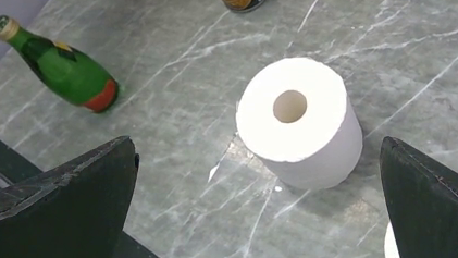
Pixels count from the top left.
- Is the paper towel roll at pixel column 298, row 124 found on the right side of the jaws from the camera's view? True or false?
- true
- Along the gripper's pointing direction, would the paper towel roll at pixel column 298, row 124 lie beyond a 10 centimetres advance? True or false?
- true
